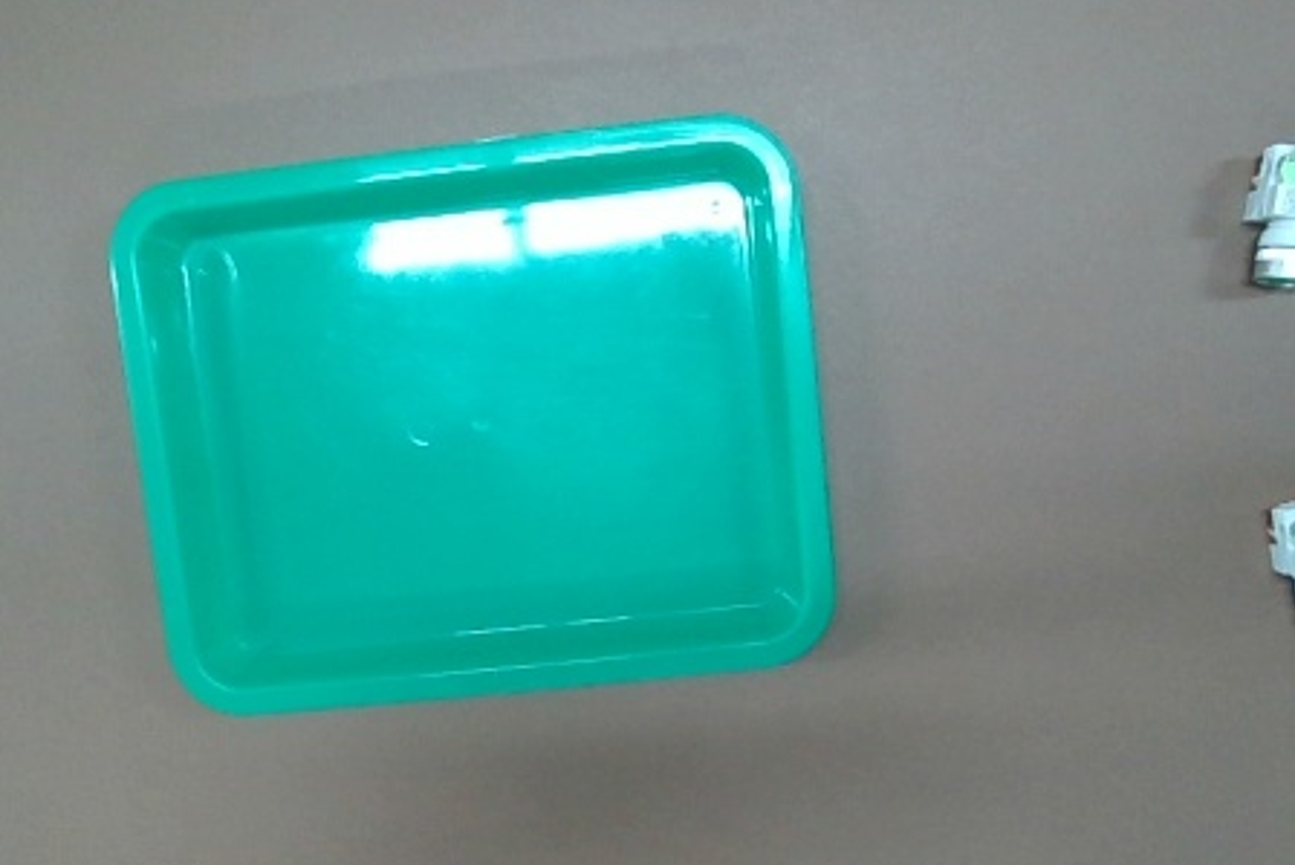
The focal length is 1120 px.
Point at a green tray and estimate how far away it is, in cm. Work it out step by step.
Position in the image: (475, 412)
Endpoints: (139, 455), (818, 384)
Size in the image = √((818 − 139)² + (455 − 384)²) = 683 px
Actual size ≈ 33.2 cm
Distance = focal length × actual size ÷ size in the image = 1120 × 33.2 ÷ 683 = 54.4 cm
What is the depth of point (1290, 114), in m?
0.536
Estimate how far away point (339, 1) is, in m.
0.550
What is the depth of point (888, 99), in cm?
54.4
